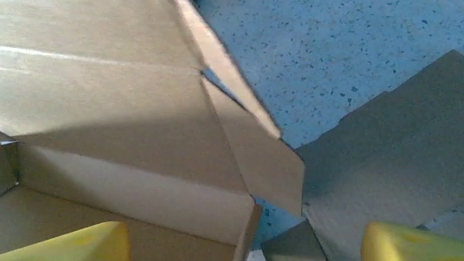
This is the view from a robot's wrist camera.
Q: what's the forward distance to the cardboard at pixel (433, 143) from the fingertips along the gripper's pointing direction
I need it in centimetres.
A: 10.0 centimetres
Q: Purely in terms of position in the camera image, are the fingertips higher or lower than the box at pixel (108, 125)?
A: Lower
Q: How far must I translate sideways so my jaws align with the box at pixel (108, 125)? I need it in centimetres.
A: Left 7.5 centimetres
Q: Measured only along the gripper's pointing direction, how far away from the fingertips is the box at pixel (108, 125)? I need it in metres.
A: 0.100 metres
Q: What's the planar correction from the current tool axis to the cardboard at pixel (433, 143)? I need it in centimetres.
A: Right 10.9 centimetres, down 3.1 centimetres
